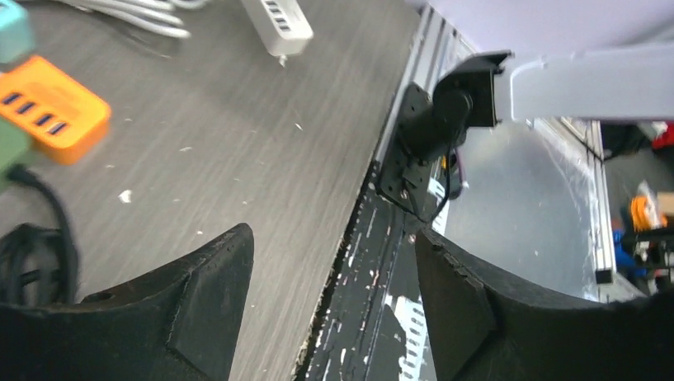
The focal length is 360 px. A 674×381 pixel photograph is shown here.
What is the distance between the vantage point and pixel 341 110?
1.434 ft

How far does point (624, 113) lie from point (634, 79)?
28 millimetres

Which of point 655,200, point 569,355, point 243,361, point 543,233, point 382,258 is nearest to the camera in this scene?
point 569,355

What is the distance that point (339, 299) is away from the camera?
353 mm

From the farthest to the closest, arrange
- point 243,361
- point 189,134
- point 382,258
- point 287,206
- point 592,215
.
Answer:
1. point 592,215
2. point 382,258
3. point 287,206
4. point 189,134
5. point 243,361

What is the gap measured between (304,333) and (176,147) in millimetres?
202

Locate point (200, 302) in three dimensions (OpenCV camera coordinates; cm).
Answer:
(-3.5, 2.9, 9.2)

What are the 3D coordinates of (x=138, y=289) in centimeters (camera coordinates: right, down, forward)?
(-4.5, 2.2, 8.0)

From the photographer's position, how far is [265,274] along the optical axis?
0.321 metres

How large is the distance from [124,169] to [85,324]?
0.272m

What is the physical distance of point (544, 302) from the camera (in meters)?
0.068

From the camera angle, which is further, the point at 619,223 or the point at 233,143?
the point at 619,223

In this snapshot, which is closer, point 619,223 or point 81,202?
point 81,202

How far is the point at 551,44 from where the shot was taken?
62.8 centimetres

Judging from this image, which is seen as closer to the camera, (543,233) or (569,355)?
(569,355)

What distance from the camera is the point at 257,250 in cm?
32.4

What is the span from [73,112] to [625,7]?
0.739 meters

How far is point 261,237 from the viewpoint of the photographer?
0.331 m

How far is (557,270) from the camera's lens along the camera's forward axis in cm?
57.9

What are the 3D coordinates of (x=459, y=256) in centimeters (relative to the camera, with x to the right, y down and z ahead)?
(3.6, 1.9, 10.5)

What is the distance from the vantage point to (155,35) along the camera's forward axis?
13.25 inches

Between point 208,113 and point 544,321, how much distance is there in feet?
1.110
